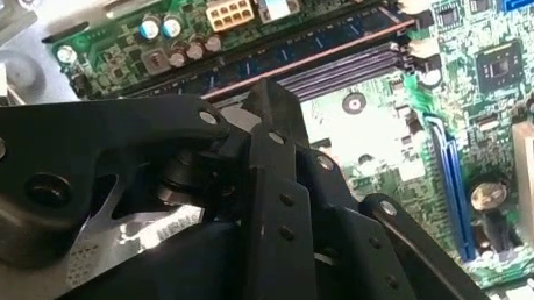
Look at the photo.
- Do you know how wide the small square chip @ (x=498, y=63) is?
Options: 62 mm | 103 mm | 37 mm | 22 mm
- 22 mm
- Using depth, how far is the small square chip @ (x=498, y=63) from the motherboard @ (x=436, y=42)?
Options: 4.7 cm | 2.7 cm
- 4.7 cm
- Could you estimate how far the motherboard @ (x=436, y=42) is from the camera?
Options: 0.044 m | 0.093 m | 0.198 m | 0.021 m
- 0.198 m
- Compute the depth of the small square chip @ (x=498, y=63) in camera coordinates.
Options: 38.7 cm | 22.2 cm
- 22.2 cm
